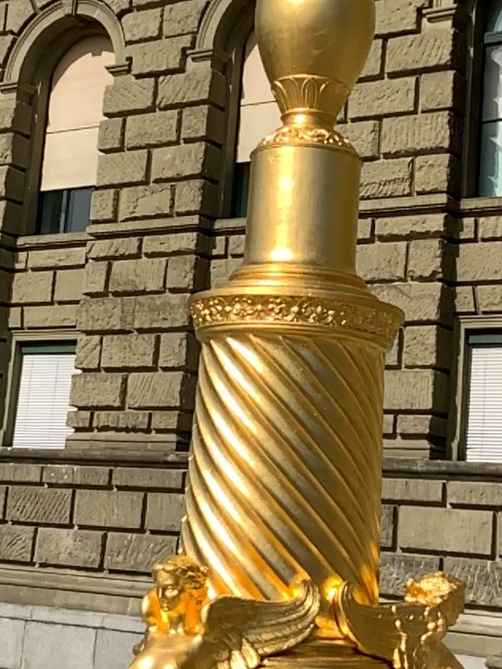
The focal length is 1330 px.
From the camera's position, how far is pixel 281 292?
2.50 metres

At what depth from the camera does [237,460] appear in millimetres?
2425

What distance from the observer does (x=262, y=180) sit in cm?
263

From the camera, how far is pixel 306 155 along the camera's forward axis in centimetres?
260

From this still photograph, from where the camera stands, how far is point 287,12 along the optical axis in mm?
2657

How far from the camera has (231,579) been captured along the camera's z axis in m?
2.38

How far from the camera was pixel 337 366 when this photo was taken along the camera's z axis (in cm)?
250

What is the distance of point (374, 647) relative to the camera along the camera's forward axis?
2457 mm

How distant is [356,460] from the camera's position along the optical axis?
2.48m
